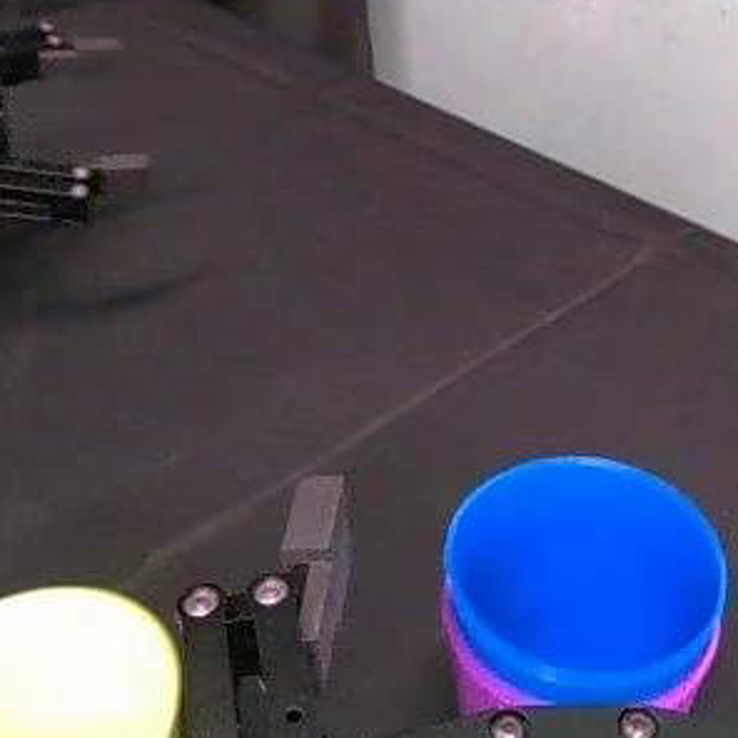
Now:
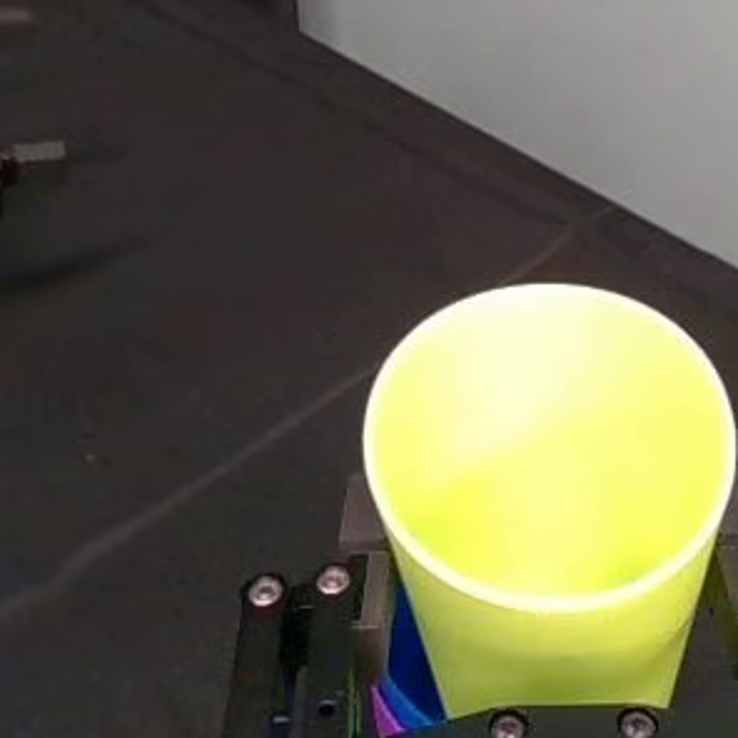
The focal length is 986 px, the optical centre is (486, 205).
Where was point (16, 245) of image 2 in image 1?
[104, 272]
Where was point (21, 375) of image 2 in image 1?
[107, 387]
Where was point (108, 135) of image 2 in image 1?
[192, 174]
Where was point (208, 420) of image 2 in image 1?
[288, 426]
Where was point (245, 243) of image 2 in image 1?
[324, 266]
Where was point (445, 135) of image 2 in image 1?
[520, 166]
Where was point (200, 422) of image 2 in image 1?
[281, 428]
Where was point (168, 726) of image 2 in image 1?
hidden
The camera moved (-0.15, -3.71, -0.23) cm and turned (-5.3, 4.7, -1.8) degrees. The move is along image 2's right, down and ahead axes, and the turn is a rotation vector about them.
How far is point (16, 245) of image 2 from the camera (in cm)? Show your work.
Match in image 1: (104, 272)
Lens distortion: small
With the camera's turn undone = (104, 272) rotated by (5.3, -4.7, 1.8) degrees = (8, 168)
Shift in y = 168 − 245 = -77 px
Pixels from centre = 168 − 205 = -37 px
Depth = (focal length × move down − pixels from centre × move ahead) ÷ shift = (986 × (-3.71) − (-37) × (-0.23)) ÷ (-77) = (-3658.06 − 8.51) ÷ (-77) = -3666.57 ÷ (-77) = 47.6 cm
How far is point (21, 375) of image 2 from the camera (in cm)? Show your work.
Match in image 1: (107, 387)
Lens distortion: small
With the camera's turn undone = (107, 387) rotated by (5.3, -4.7, 1.8) degrees = (12, 285)
Shift in y = 285 − 375 = -90 px
Pixels from centre = 285 − 205 = 80 px
Depth = (focal length × move down − pixels from centre × move ahead) ÷ shift = (986 × (-3.71) − 80 × (-0.23)) ÷ (-90) = (-3658.06 − (-18.4)) ÷ (-90) = -3639.66 ÷ (-90) = 40.4 cm
